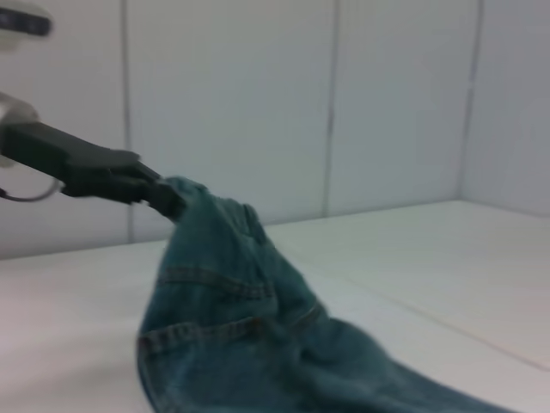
pixel (55, 299) z-depth = 59.8 centimeters.
camera range to the denim @ (232, 318) = 44.6 centimeters.
depth at pixel (413, 286) = 65.9 centimeters.
